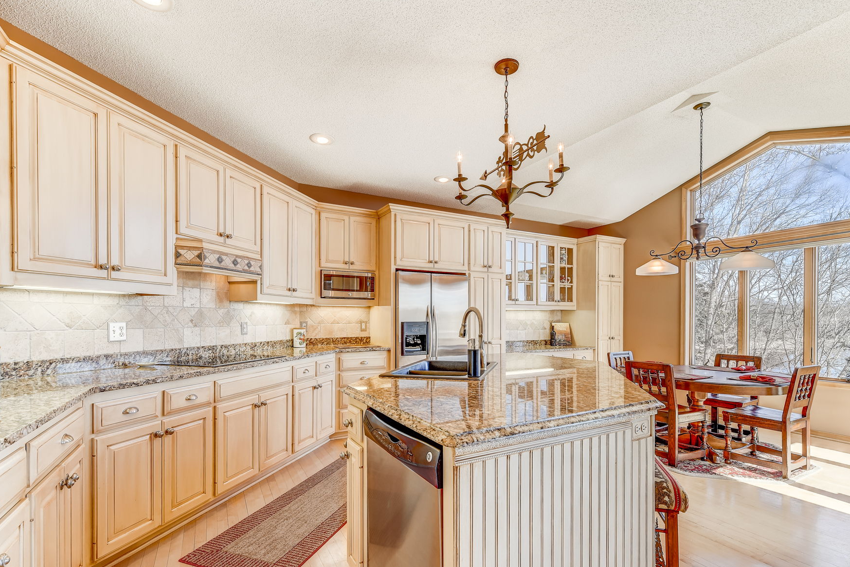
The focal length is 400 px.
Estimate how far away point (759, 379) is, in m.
3.265
